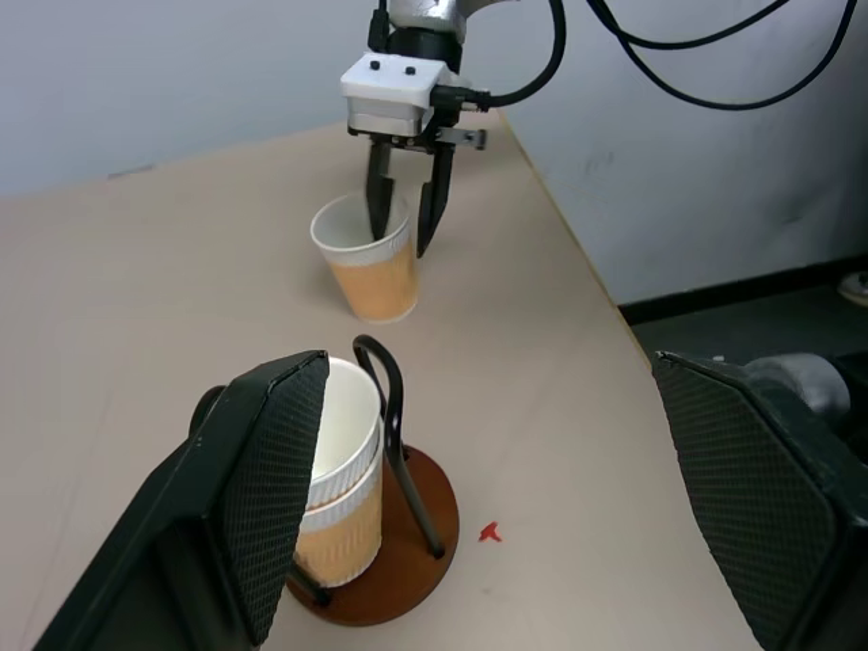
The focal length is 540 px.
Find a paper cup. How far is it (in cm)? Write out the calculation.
Position in the image: (375, 271)
Edges: (356, 194), (372, 321)
Span in pixels = sqrt((372 - 356)^2 + (321 - 194)^2) = 128 px
Actual span ≈ 9.7 cm
Depth = focal length * actual span / span in pixels = 540 * 9.7 / 128 = 40.9 cm
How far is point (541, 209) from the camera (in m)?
0.481
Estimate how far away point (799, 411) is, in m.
0.071
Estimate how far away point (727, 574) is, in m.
0.080
